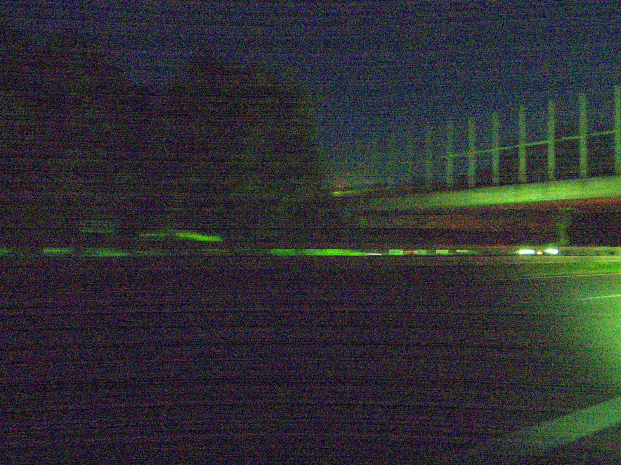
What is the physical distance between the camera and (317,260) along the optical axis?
37.6 ft

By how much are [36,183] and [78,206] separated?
2.68 metres

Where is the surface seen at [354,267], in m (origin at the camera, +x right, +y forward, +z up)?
(1.44, 12.83, -1.12)

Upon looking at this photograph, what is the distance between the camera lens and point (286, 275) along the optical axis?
10.9m

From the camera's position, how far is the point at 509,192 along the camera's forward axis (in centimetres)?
3289

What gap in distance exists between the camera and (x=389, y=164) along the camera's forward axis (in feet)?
134

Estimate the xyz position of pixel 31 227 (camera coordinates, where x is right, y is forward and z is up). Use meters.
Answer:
(-17.99, 23.74, 0.33)

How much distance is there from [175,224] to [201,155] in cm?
754

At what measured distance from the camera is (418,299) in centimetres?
880

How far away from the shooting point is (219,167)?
2832 centimetres

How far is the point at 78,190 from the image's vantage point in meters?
24.8

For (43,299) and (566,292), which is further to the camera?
(566,292)

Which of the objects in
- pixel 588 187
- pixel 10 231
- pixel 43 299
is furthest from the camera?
pixel 588 187

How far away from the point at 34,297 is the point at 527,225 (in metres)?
66.5

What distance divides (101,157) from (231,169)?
937cm

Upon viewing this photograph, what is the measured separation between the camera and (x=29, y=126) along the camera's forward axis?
73.5 feet

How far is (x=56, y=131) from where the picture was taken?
22945 millimetres

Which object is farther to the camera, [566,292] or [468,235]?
[468,235]

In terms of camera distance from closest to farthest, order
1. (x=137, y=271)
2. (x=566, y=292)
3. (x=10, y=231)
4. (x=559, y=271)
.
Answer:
(x=137, y=271), (x=566, y=292), (x=559, y=271), (x=10, y=231)

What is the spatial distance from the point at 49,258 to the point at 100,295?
142cm

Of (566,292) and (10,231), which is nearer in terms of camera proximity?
(566,292)

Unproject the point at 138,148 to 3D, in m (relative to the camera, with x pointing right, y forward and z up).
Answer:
(-12.07, 26.33, 5.67)

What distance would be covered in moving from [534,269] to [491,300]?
996 centimetres
